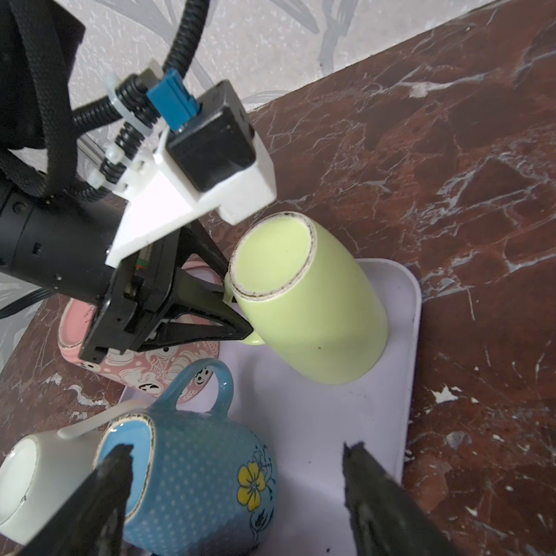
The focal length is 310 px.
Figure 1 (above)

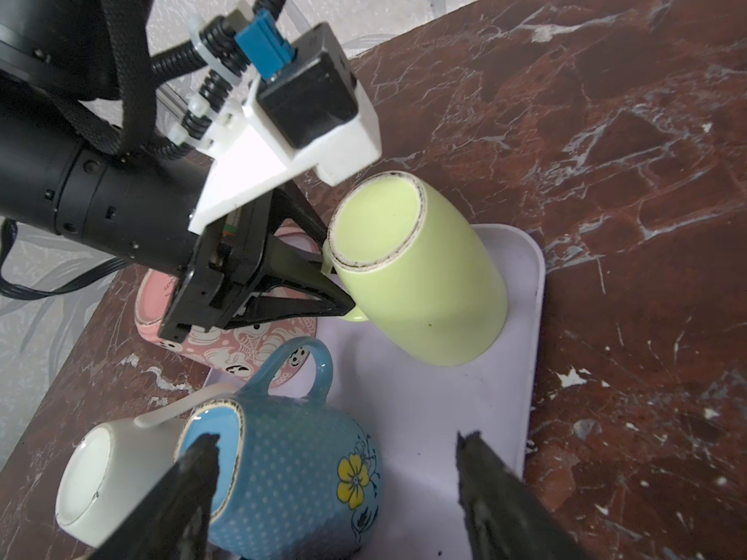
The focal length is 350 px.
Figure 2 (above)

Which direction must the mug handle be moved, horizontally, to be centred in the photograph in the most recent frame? Right.
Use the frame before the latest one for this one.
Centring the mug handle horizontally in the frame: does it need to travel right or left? Right.
